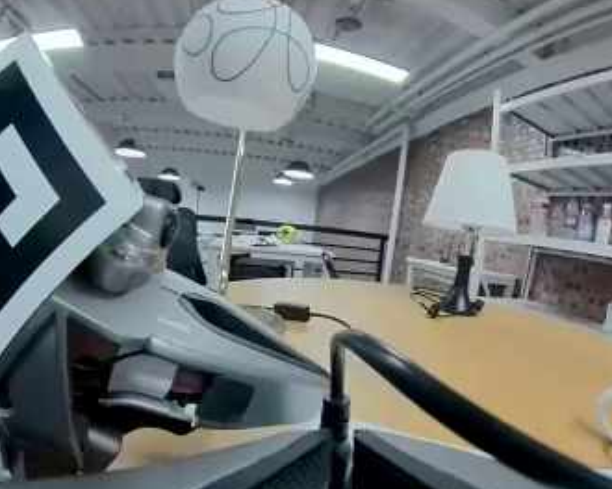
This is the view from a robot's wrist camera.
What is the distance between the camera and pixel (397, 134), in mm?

3604 millimeters

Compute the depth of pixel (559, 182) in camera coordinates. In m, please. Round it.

1.26 meters

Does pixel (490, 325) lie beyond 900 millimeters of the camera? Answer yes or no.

no

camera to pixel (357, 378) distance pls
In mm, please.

239 millimeters

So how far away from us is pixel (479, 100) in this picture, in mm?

2234 millimeters

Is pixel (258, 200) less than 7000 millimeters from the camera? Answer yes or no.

yes

